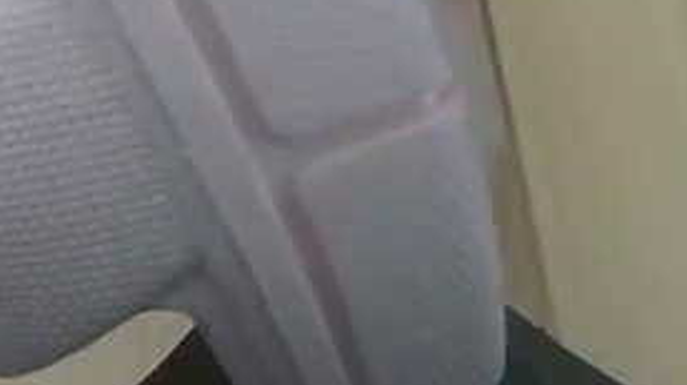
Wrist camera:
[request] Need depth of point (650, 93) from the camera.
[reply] I'd say 0.333 meters.
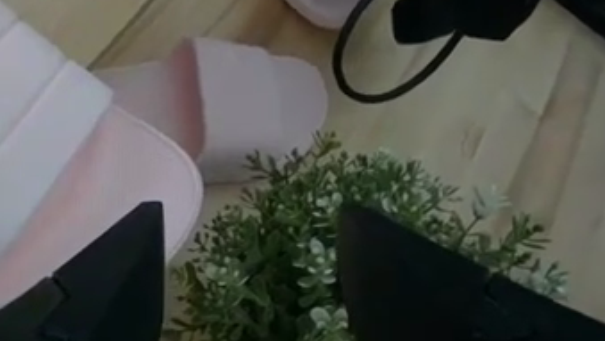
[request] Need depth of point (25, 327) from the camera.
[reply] I'd say 0.059 meters.
